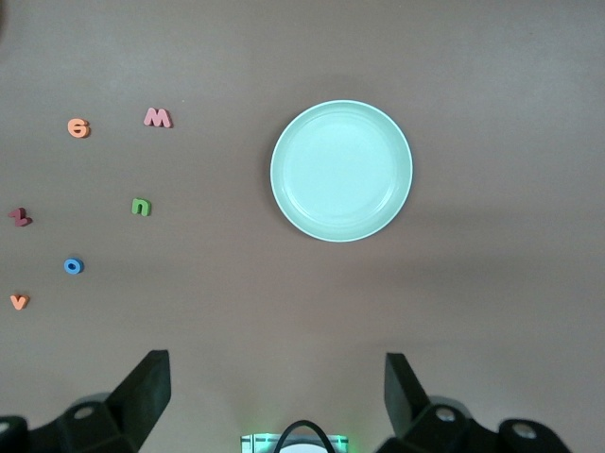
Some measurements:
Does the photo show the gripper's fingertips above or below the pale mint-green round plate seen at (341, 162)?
below
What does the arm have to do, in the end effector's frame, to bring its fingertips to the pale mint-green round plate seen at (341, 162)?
right by 6.7 centimeters / up by 11.1 centimeters / forward by 37.7 centimeters
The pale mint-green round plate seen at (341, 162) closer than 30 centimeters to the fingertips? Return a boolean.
false
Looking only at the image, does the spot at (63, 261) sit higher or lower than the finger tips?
higher
